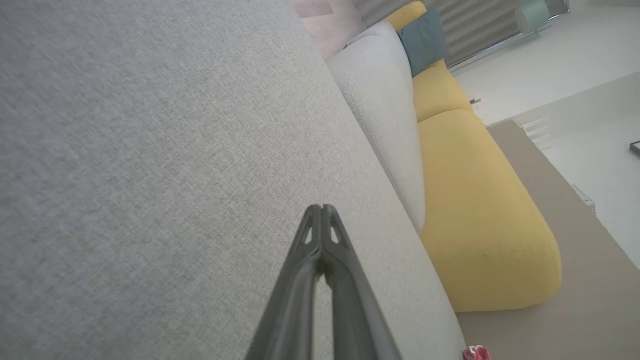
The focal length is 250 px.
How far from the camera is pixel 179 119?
13.9 cm

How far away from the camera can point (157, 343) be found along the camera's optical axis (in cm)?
10.6

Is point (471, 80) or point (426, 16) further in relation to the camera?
point (471, 80)

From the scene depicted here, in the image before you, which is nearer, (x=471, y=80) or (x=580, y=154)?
(x=580, y=154)

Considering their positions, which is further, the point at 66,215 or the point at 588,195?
the point at 588,195

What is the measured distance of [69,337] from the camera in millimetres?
85

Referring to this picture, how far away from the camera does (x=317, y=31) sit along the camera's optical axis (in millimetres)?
1529

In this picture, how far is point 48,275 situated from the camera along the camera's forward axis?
85 mm

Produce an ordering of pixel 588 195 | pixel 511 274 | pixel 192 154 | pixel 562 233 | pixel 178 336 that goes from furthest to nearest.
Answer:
pixel 588 195 → pixel 562 233 → pixel 511 274 → pixel 192 154 → pixel 178 336

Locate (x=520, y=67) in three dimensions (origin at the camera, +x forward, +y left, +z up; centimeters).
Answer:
(215.1, -184.8, 112.8)

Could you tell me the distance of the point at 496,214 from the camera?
0.749 metres

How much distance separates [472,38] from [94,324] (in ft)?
13.101

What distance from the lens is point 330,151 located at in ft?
0.892

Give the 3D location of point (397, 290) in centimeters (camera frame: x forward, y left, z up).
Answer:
(30.5, -9.9, -12.6)

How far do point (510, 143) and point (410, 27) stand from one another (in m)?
1.565

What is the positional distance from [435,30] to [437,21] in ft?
0.280

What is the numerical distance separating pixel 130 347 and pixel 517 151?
1699mm

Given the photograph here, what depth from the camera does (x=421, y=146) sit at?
130.3 centimetres

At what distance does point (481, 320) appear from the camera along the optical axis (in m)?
0.801

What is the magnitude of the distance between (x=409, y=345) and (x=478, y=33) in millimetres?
3844

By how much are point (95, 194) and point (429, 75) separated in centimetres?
265.9

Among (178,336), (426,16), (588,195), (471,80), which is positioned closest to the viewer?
(178,336)

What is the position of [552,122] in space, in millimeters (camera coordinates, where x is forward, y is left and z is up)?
(1572, -1576, 453)
